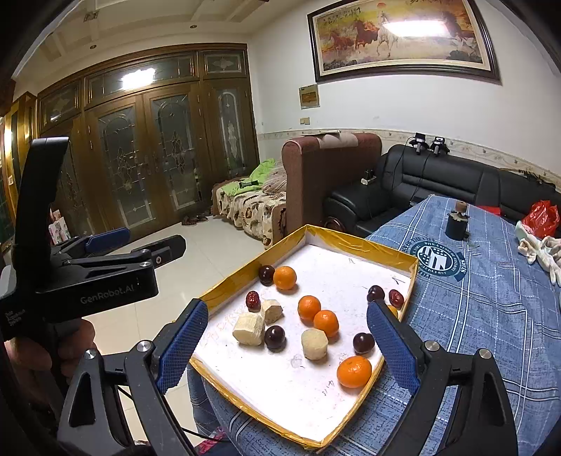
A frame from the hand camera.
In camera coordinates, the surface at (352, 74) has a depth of 1.55 metres.
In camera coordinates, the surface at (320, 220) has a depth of 1.55 metres.
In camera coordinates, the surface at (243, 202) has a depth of 2.00 metres.
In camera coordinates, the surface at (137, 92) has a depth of 1.73 metres.
